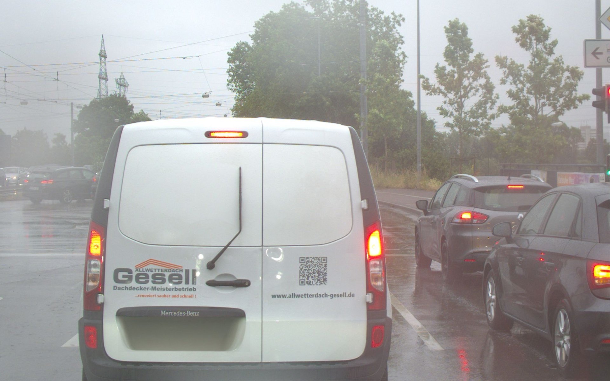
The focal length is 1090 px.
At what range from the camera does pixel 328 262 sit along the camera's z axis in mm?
5806

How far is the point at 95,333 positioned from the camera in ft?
18.9

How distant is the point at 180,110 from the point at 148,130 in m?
0.23

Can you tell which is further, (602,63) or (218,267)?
(602,63)

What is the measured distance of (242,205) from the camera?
5766 mm

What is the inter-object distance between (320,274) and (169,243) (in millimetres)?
814

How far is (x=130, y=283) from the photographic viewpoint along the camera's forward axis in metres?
5.76

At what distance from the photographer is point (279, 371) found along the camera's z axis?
5.71 meters

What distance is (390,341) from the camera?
589 centimetres

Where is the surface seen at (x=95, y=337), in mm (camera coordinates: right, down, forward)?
(-1099, 794, 5770)

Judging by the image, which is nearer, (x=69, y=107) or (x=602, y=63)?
(x=69, y=107)

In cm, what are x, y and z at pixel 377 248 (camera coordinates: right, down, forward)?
(45, 37, 658)

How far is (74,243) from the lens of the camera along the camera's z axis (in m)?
5.78

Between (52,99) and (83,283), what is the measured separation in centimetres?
98

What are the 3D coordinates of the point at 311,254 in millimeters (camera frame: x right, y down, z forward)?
(48, 360, 5775)

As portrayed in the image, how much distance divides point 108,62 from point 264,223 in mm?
1185

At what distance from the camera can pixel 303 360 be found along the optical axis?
5739 millimetres

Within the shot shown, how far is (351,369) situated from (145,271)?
1.21 metres

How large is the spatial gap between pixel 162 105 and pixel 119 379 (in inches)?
56.7

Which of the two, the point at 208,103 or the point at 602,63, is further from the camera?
the point at 602,63

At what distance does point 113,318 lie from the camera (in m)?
5.77
